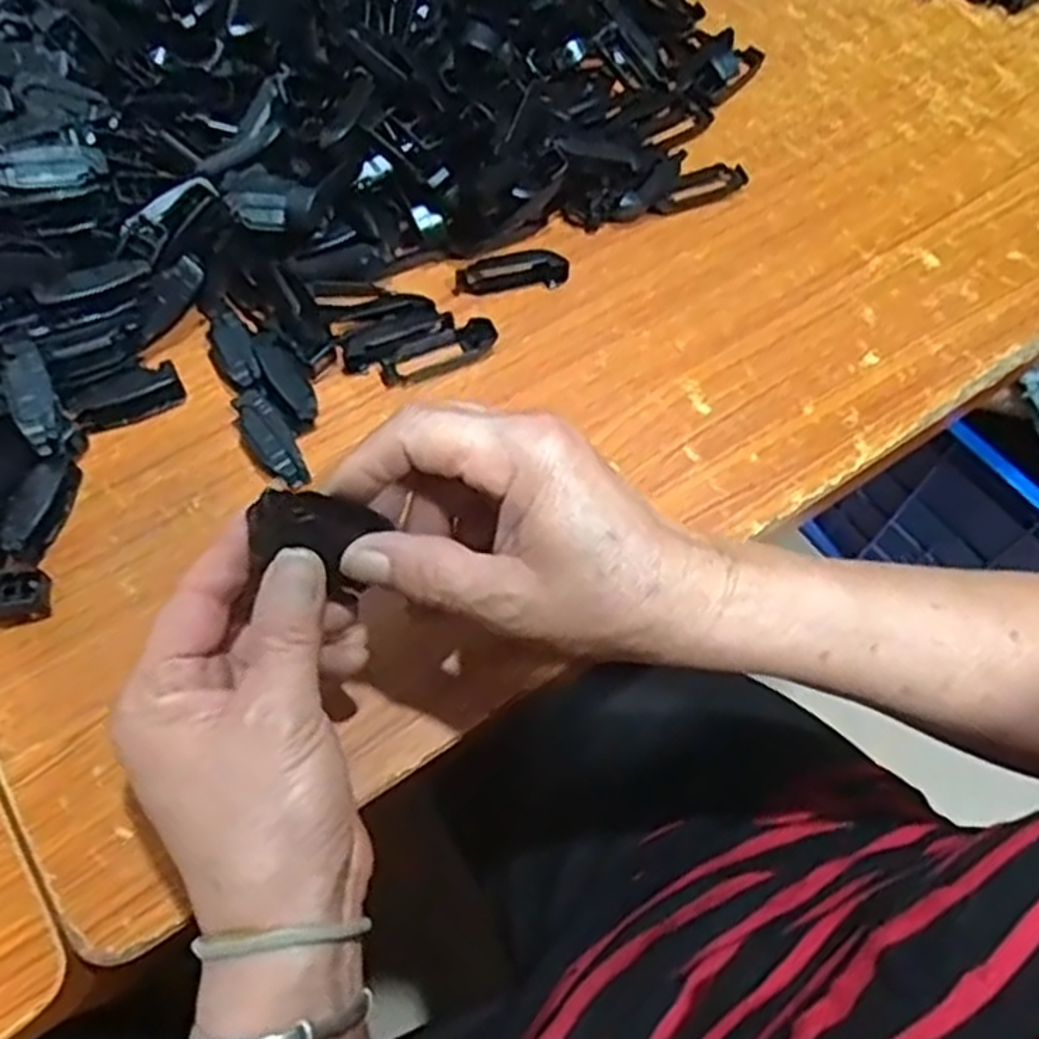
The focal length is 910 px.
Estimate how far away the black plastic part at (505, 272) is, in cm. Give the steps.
Edge pixels: (455, 277), (570, 266)
True size ≈ 5.8 cm
Size in the image = √((570 − 455)² + (277 − 266)²) = 116 px
Distance from the camera = focal length × true size / size in the image = 910 × 5.8 / 116 = 45.5 cm
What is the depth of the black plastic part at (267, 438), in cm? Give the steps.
Edge pixels: (243, 391), (296, 487)
True size ≈ 4.9 cm
Size in the image = √((296 − 243)² + (487 − 391)²) = 110 px
Distance from the camera = focal length × true size / size in the image = 910 × 4.9 / 110 = 40.5 cm
